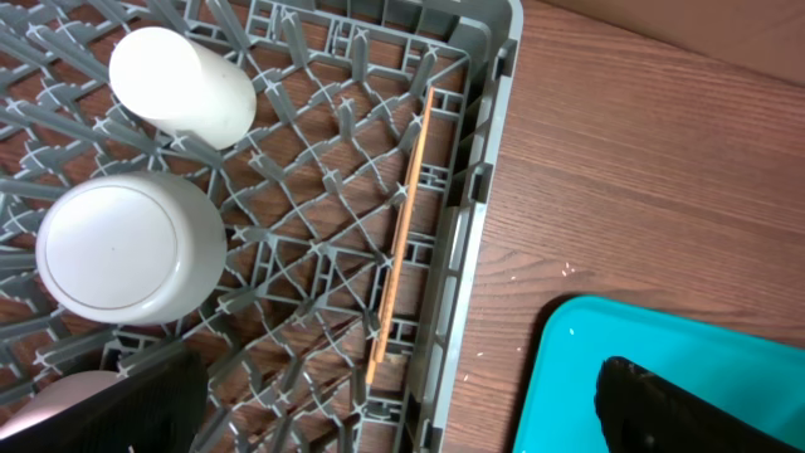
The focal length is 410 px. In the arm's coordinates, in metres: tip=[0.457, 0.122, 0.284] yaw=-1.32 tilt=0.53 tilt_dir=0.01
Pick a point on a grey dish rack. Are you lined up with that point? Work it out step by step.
Grey dish rack: pixel (73, 137)
Spot straight below the gripper: (359, 282)
Error right in the image ~ -0.228 m
Error up in the image ~ 0.115 m
Image right, in the arm's axes = (cos(yaw), sin(yaw)) = (cos(-1.32), sin(-1.32)) = (0.248, -0.969)
Image up, in the arm's axes = (-sin(yaw), cos(yaw)) = (0.969, 0.248)
Move = error right * image right + error up * image up = -0.228 * (0.248, -0.969) + 0.115 * (0.969, 0.248) = (0.055, 0.249) m
Target = tip + move = (0.457, 0.122) + (0.055, 0.249) = (0.512, 0.371) m
Distance to move = sqrt(0.055**2 + 0.249**2) = 0.255 m
Lined up (within 0.02 m)? 0.255 >= 0.02, so no
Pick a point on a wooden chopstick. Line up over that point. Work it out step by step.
Wooden chopstick: pixel (415, 167)
Spot straight below the gripper: (359, 282)
Error right in the image ~ 0.042 m
Error up in the image ~ 0.097 m
Image right, in the arm's axes = (cos(yaw), sin(yaw)) = (cos(-1.32), sin(-1.32)) = (0.248, -0.969)
Image up, in the arm's axes = (-sin(yaw), cos(yaw)) = (0.969, 0.248)
Move = error right * image right + error up * image up = 0.042 * (0.248, -0.969) + 0.097 * (0.969, 0.248) = (0.104, -0.017) m
Target = tip + move = (0.457, 0.122) + (0.104, -0.017) = (0.561, 0.105) m
Distance to move = sqrt(0.104**2 + (-0.017)**2) = 0.105 m
Lined up to begin with (within 0.02 m)? 0.105 >= 0.02, so no
